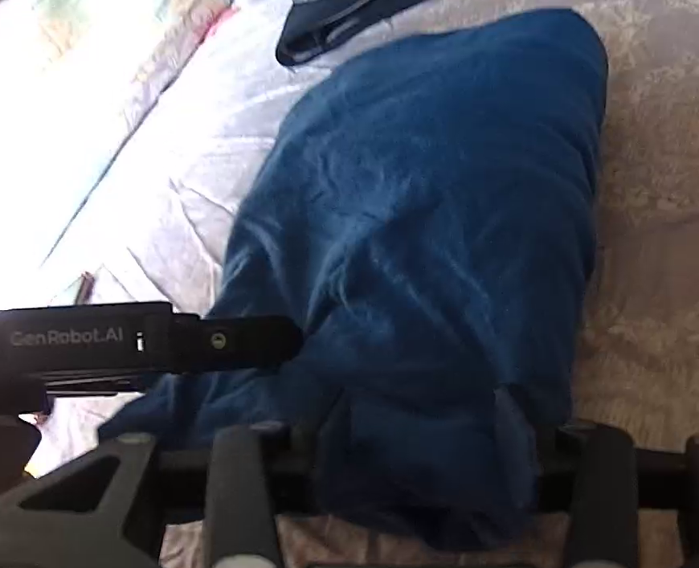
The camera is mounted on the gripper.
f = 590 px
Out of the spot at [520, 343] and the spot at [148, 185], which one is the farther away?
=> the spot at [148, 185]
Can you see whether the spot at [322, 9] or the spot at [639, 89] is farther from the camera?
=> the spot at [322, 9]
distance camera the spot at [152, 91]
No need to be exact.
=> 0.82 m
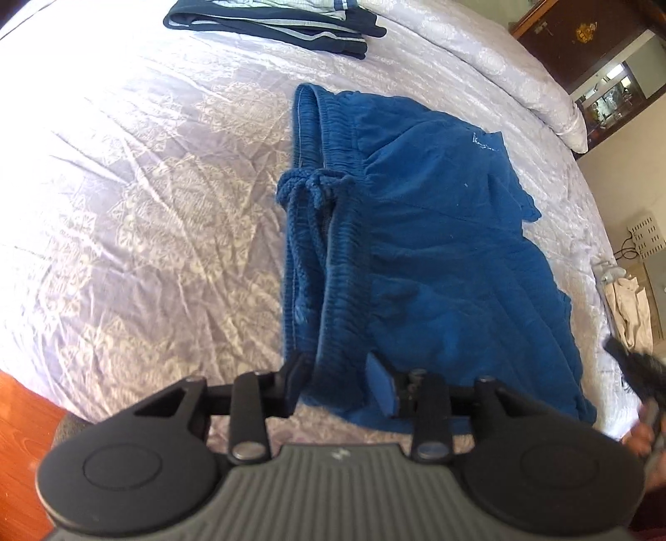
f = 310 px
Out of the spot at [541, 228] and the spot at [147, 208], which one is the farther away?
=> the spot at [541, 228]
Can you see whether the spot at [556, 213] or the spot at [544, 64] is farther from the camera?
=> the spot at [544, 64]
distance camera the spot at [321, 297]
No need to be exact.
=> 0.17 m
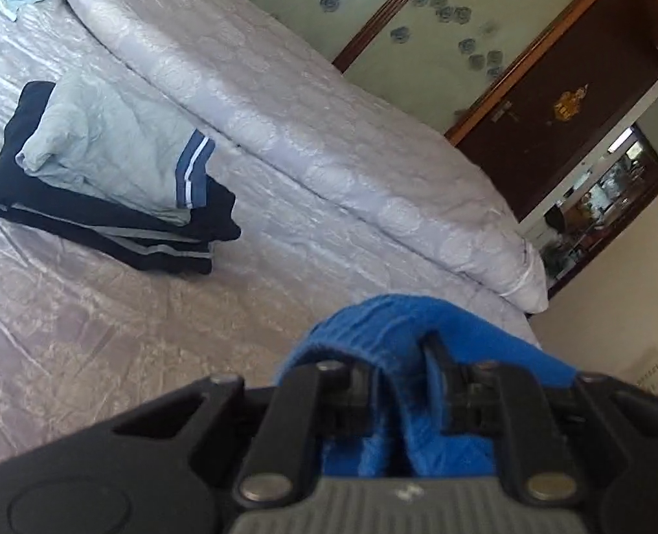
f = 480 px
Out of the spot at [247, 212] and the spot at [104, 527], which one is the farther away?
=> the spot at [247, 212]
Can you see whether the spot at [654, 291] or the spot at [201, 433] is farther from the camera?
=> the spot at [654, 291]
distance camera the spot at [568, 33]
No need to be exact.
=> 2.07 m
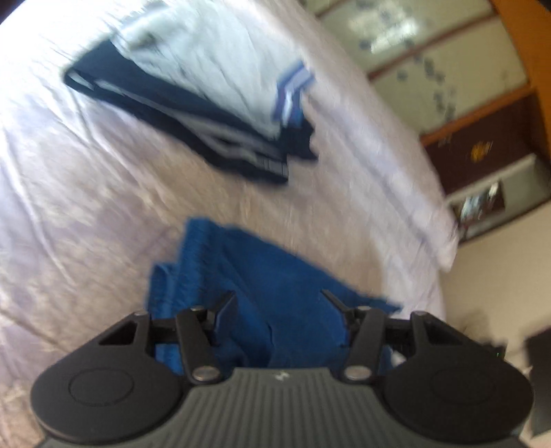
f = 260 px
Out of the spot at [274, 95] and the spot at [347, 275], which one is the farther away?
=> the spot at [347, 275]
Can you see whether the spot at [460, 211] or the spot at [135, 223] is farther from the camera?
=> the spot at [460, 211]
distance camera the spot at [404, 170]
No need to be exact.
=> 0.76 m
